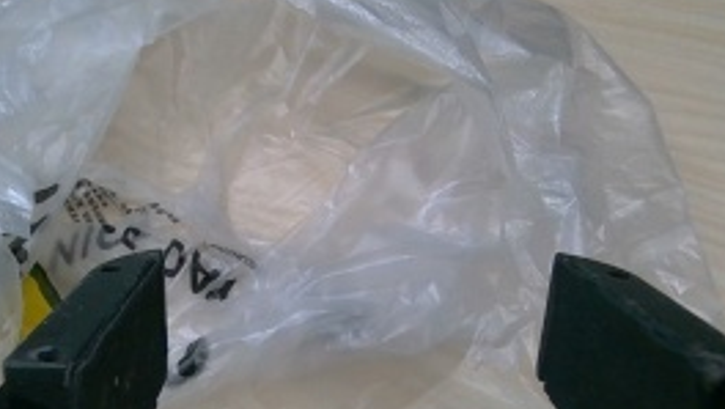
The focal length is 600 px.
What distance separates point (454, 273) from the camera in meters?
0.195

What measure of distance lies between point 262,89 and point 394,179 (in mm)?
97

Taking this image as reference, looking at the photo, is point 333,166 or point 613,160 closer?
point 613,160

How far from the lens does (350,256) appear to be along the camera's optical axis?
204 millimetres

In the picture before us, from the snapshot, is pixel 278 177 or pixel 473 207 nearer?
pixel 473 207

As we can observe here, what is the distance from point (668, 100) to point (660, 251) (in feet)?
0.353

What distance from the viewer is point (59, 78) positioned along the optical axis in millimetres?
205

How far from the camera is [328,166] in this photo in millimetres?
265

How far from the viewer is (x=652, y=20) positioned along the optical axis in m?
0.317

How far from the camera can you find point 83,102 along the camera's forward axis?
208 millimetres

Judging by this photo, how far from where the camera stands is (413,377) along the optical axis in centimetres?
19.3

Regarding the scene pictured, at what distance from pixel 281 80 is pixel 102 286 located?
225 millimetres

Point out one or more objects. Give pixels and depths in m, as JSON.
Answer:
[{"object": "bag", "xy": [333, 122], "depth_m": 0.282}]

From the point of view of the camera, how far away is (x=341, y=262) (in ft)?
0.664

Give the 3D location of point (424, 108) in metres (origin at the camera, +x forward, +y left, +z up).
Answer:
(0.258, -0.025, 0.040)

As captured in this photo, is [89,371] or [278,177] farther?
[278,177]

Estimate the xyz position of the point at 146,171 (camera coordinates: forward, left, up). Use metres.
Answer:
(0.265, 0.099, 0.015)

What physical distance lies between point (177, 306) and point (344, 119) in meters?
0.124
